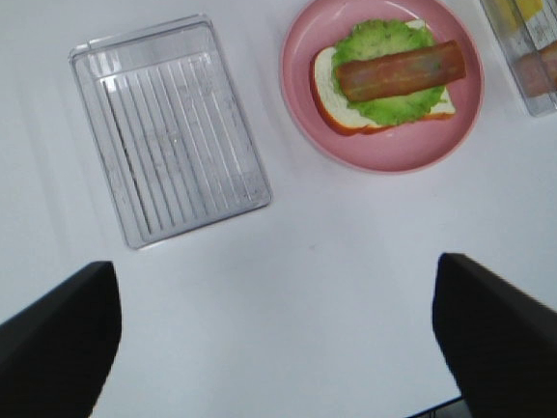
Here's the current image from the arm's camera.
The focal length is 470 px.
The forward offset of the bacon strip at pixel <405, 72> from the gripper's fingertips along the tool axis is 367 millimetres.
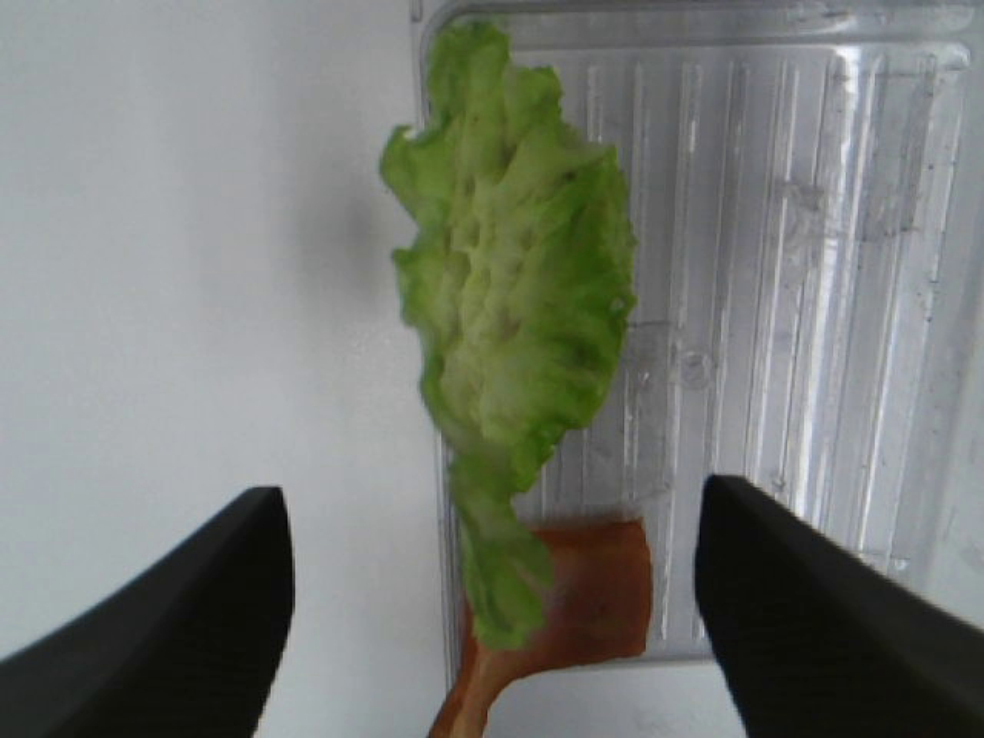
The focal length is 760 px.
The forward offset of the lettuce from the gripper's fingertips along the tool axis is 57 millimetres.
